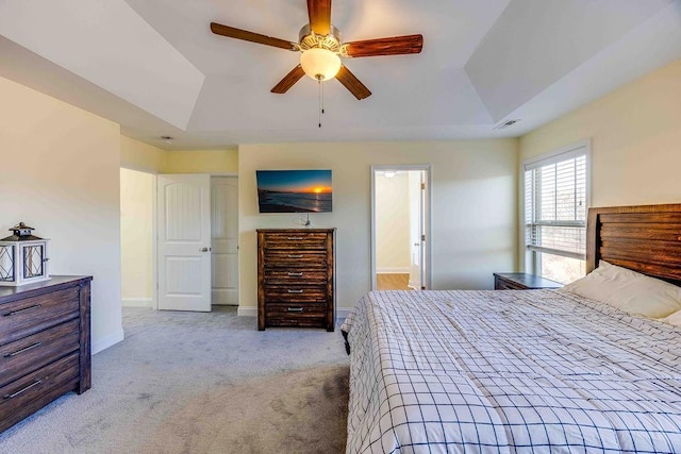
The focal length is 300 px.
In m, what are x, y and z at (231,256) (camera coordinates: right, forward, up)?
(-1.75, 4.89, -0.48)

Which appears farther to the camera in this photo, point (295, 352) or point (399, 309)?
point (295, 352)

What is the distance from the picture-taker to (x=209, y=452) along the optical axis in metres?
1.78

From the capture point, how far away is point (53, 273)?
109 inches

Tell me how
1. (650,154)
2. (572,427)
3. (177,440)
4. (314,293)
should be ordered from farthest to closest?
(314,293) → (650,154) → (177,440) → (572,427)

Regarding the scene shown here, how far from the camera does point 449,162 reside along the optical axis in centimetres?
420

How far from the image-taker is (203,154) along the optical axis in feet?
15.2

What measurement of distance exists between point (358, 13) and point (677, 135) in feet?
7.91

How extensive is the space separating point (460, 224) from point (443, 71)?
2.05 metres

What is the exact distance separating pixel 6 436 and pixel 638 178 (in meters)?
4.80

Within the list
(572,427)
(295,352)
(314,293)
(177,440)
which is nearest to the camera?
(572,427)

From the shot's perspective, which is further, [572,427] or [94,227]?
[94,227]

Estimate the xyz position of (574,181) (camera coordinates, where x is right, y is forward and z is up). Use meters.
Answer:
(2.42, 3.16, 0.47)

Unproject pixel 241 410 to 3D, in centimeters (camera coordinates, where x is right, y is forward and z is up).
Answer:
(-71, 216, -130)

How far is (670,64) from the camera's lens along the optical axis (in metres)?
2.14

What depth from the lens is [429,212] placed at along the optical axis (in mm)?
4242

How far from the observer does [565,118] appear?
3.19m

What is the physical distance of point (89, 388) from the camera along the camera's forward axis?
2434mm

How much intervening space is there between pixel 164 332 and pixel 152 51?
3.03 m

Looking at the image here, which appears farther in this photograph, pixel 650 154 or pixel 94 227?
pixel 94 227

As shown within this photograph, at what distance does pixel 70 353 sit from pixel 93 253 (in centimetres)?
117

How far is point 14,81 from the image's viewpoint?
93.5 inches

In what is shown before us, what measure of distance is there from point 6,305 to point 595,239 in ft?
14.8
